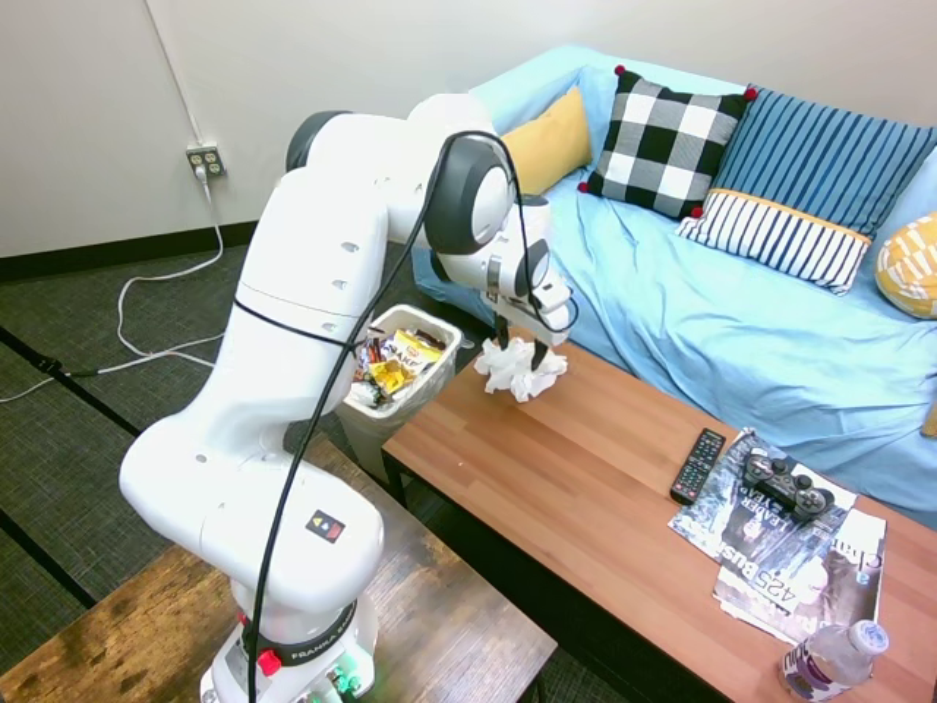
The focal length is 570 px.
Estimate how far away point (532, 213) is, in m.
0.904
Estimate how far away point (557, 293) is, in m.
0.987
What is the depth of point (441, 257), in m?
0.888
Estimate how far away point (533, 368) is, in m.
1.117
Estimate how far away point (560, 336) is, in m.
1.018
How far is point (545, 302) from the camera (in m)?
0.973
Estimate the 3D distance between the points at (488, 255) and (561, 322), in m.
0.205
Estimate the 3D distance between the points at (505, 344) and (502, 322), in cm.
5.9
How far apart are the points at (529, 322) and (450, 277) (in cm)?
20.1
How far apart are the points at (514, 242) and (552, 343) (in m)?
0.223
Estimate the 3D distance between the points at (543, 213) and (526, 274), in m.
0.115
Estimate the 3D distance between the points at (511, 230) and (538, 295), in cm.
13.6
